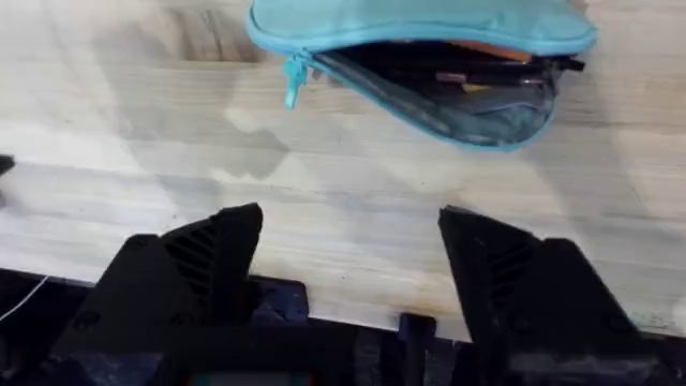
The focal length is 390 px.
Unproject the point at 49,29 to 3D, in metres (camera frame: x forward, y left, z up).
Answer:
(0.395, 0.301, 0.159)

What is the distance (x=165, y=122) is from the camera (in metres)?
0.43

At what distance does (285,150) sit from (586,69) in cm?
27.9

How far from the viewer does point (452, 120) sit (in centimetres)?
27.6

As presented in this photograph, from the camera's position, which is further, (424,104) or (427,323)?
(427,323)

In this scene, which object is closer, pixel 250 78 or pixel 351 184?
pixel 250 78

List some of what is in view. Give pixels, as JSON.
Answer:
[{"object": "pens", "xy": [508, 53]}]

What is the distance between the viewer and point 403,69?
0.30 metres

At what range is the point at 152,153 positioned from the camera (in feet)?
1.50

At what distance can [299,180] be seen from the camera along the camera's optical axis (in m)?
0.43

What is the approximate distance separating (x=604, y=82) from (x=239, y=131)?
0.33m

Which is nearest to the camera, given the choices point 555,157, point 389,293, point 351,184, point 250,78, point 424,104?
point 424,104

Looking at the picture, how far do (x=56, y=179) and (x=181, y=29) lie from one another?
0.31m

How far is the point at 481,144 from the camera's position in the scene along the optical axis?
0.26 meters

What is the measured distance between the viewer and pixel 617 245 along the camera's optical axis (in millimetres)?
388

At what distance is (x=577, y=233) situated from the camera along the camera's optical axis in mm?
391

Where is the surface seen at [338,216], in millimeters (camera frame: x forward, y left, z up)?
(446, 11, -33)

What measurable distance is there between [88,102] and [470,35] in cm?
41.5
